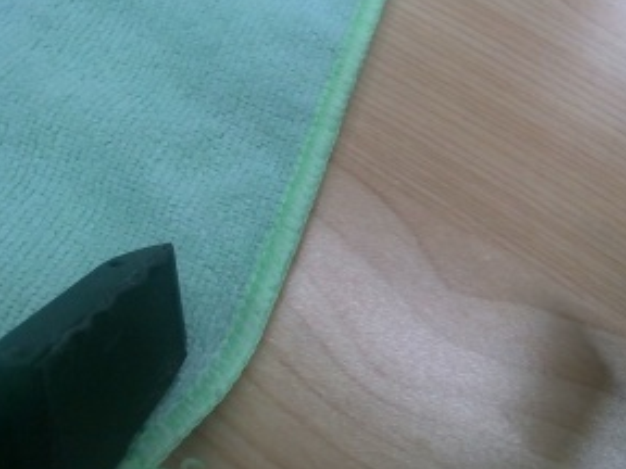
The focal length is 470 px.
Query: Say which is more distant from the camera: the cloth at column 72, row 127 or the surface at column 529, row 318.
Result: the cloth at column 72, row 127
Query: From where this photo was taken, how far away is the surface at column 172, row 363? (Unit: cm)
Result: 8.4 cm
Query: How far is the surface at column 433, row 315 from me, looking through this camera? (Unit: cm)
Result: 10.3 cm
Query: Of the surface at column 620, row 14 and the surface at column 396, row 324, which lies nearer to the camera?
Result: the surface at column 396, row 324
